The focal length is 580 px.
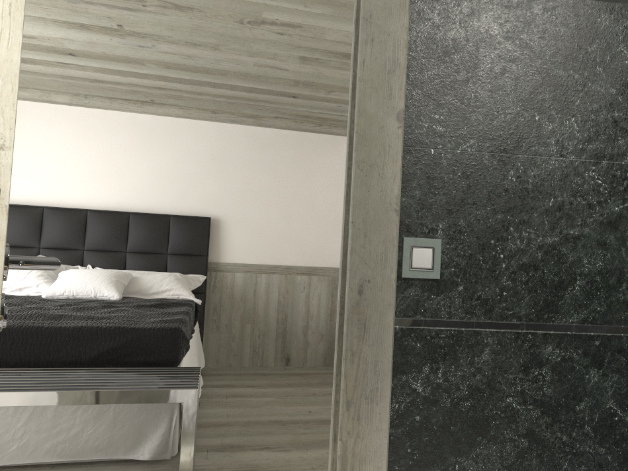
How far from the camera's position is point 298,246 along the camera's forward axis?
6.72 meters

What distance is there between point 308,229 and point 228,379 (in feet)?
6.18

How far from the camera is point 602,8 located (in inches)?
72.7

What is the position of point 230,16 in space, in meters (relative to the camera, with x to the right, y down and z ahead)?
(-0.53, -1.43, 3.86)

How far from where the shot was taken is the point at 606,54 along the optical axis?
6.04 feet

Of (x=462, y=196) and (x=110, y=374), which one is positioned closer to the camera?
(x=462, y=196)

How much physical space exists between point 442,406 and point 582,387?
470mm

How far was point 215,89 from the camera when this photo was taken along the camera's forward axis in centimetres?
565

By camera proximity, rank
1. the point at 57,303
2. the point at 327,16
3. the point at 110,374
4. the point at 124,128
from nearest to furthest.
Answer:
the point at 110,374 → the point at 327,16 → the point at 57,303 → the point at 124,128

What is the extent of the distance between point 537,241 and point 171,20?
313 centimetres

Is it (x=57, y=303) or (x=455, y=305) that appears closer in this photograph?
(x=455, y=305)

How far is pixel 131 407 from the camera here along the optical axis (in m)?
3.57

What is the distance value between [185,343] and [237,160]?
3266mm

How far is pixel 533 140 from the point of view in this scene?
1.83 m

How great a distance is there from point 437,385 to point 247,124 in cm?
526

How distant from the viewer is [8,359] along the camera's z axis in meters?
3.51

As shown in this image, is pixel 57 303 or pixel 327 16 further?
pixel 57 303

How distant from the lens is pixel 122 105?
6.38 meters

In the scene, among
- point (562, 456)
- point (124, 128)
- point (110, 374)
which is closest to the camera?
point (562, 456)

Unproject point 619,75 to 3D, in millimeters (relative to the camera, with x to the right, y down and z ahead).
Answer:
(1029, -545, 1838)

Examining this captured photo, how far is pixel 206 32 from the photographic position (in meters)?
4.18

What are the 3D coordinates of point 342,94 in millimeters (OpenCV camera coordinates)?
(272, -1324, 5448)

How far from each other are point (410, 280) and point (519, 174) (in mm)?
502
